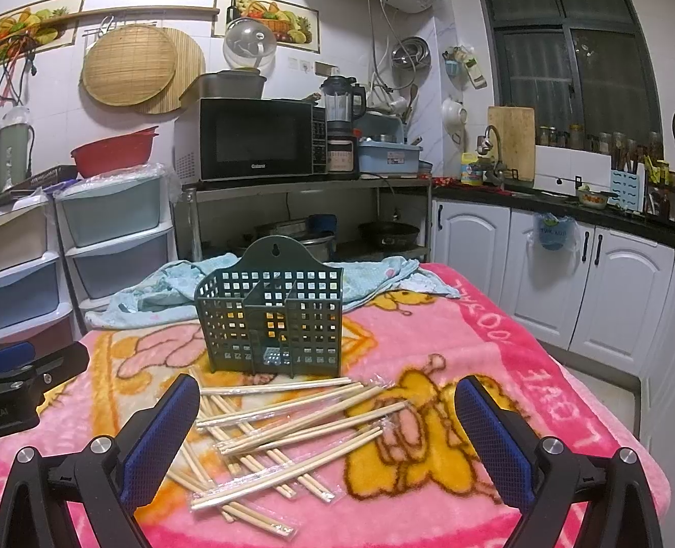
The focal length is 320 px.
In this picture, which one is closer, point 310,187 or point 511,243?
point 310,187

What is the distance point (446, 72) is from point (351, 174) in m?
1.17

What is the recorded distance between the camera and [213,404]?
1.038 feet

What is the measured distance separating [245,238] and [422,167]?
99.2cm

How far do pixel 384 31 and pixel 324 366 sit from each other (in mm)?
2042

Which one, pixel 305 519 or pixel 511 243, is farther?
pixel 511 243

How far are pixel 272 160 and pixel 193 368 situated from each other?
74.3 centimetres

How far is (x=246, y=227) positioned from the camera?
4.329 ft

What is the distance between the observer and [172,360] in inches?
15.71

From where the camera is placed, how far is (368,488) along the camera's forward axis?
0.22m

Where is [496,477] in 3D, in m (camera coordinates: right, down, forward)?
(0.048, 0.059, 0.069)

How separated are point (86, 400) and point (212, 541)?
273 mm

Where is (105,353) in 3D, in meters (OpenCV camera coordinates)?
(-0.379, 0.125, 0.399)

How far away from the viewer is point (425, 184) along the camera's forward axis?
57.90 inches

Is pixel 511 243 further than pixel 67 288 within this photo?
Yes

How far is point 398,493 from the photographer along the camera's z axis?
211mm

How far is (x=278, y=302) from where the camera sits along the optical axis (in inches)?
16.45

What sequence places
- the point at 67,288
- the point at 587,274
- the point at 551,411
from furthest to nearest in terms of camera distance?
the point at 587,274 → the point at 67,288 → the point at 551,411

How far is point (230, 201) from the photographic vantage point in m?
1.25

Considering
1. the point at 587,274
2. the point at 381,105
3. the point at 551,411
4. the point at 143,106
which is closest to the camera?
the point at 551,411

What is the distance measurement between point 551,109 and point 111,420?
2.37m

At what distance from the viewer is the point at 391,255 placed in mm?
1463

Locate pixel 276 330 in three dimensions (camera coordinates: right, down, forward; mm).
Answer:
(-73, 68, 369)
